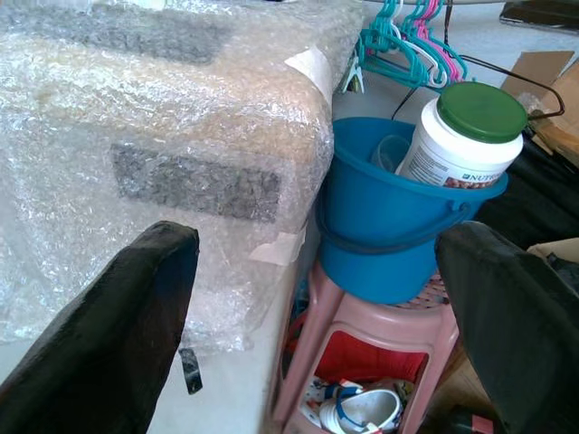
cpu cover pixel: not visible
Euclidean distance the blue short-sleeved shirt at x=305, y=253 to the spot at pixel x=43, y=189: can't see any blue short-sleeved shirt
